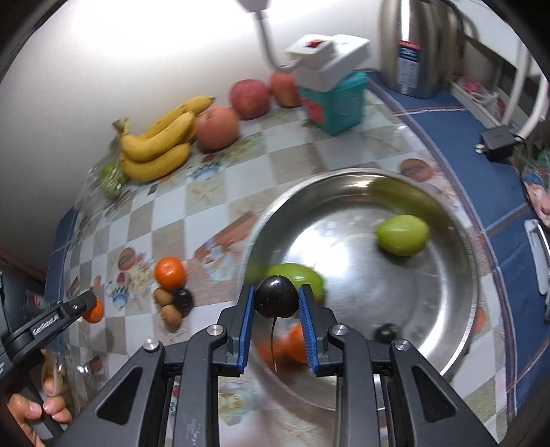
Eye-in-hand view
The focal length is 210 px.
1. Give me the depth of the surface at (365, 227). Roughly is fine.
Depth: 21 cm.
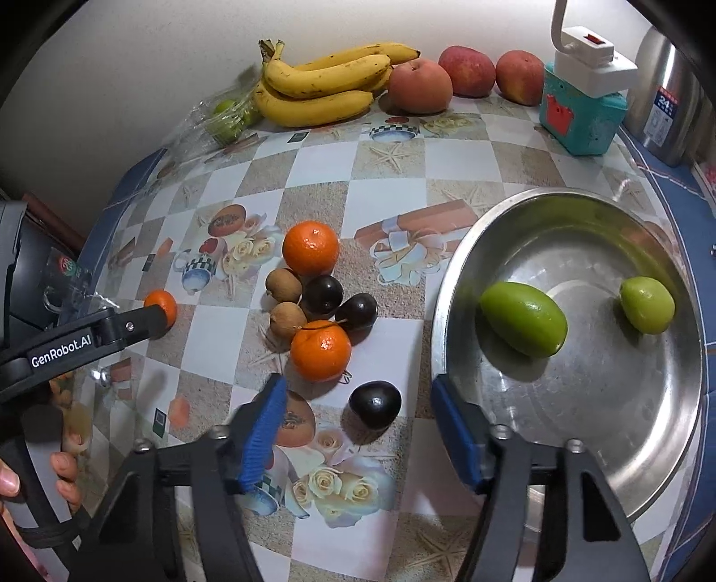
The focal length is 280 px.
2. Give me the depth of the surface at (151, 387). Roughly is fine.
Depth: 21 cm.
